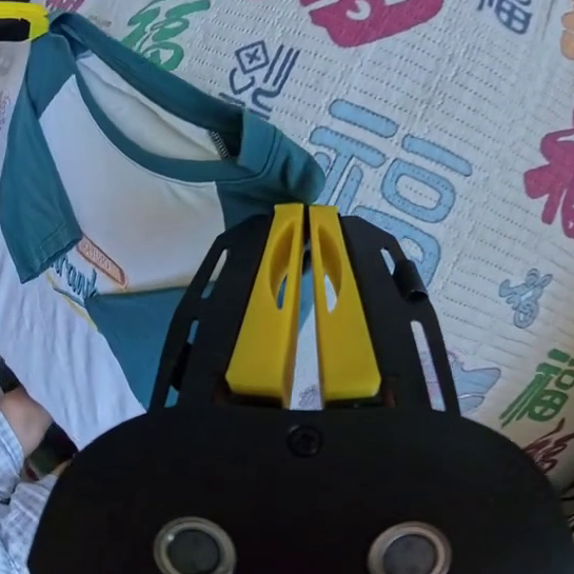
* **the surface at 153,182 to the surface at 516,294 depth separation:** 32 mm.
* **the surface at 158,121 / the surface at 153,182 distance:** 54 mm.
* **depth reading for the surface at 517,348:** 217 mm.
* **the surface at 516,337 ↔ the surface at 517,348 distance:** 12 mm.
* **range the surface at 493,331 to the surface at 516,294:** 36 mm.
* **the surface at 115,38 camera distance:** 202 mm.
